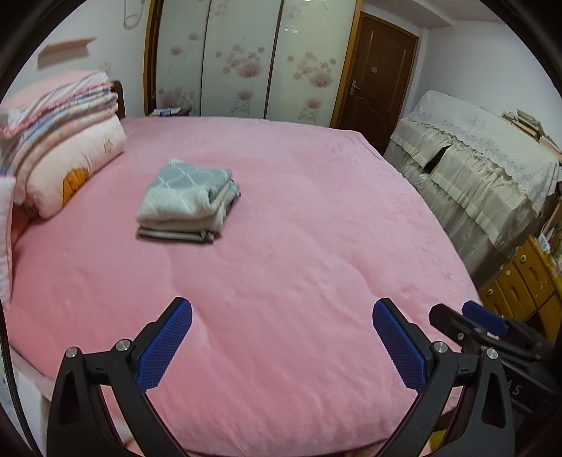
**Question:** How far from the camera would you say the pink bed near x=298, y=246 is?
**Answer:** Depth: 52.8cm.

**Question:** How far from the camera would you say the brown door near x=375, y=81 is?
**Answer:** Depth: 214.2cm.

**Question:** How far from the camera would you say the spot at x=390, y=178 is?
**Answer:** Depth: 93.5cm.

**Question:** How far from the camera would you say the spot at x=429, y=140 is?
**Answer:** Depth: 126.5cm.

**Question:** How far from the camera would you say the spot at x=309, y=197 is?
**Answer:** Depth: 71.7cm.

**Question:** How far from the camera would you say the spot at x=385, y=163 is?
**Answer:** Depth: 109.0cm.

